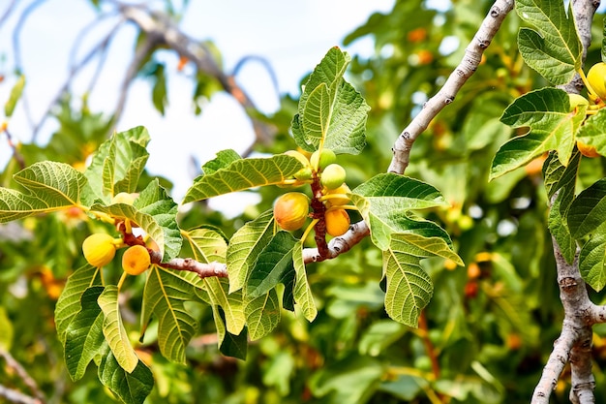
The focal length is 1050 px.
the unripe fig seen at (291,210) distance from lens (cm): 101
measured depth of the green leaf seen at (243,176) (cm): 98
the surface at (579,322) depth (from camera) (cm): 109
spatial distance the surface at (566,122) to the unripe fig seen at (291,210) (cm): 27
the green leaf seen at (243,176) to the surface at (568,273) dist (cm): 37
